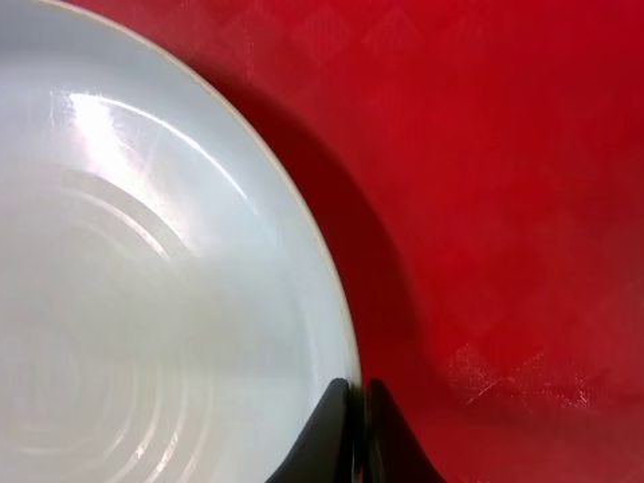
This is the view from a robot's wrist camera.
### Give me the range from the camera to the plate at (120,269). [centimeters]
Roughly 11.6 cm

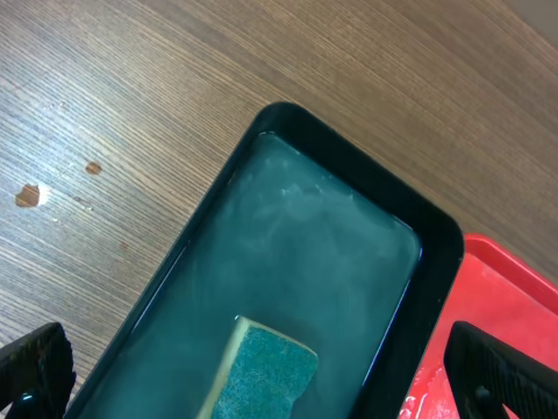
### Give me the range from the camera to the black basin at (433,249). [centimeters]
Roughly 31.3 cm

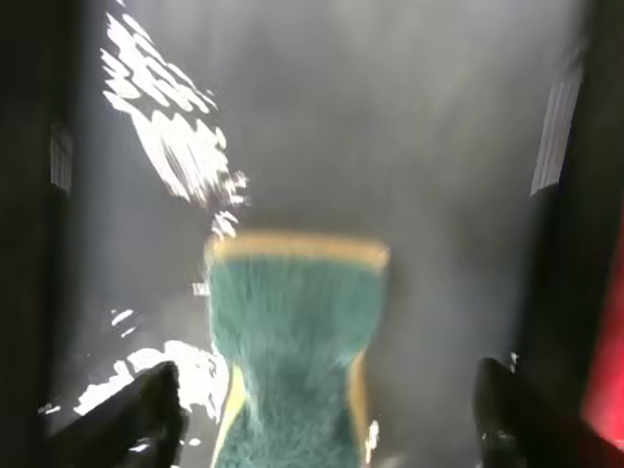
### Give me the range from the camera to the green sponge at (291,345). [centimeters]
Roughly 13.2 cm

